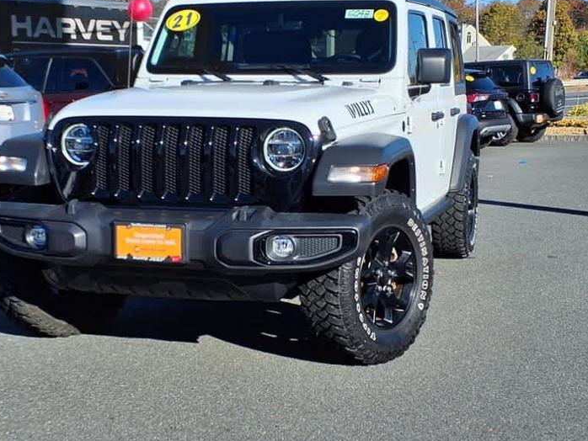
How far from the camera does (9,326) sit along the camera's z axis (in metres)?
5.72

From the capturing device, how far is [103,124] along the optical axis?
15.5 feet

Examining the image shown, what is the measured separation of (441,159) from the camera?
684cm

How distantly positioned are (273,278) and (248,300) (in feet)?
0.66

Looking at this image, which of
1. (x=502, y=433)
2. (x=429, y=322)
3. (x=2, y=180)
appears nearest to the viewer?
(x=502, y=433)

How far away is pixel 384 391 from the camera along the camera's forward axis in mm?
4599

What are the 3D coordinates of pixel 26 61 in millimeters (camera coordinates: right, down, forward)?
(-3512, -2096, 12494)

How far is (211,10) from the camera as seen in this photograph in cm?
620

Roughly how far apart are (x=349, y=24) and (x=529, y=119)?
15.0 m

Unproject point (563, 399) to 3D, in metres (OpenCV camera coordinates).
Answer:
(1.25, 0.83, 4.51)

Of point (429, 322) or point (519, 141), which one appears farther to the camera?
point (519, 141)

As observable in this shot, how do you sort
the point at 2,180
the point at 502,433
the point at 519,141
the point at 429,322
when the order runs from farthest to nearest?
the point at 519,141
the point at 429,322
the point at 2,180
the point at 502,433

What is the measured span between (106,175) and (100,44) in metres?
20.1

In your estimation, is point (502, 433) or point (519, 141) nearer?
point (502, 433)

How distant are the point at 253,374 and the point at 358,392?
0.57 meters

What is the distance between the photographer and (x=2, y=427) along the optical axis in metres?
4.13

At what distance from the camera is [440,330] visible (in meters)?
5.72

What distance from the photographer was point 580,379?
480 cm

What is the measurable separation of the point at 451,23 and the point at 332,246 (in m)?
3.91

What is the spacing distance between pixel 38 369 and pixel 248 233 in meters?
1.47

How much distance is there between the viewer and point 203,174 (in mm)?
4584

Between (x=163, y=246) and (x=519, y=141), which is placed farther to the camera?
(x=519, y=141)

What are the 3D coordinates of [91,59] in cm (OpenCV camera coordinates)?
(-269, -214, 1265)
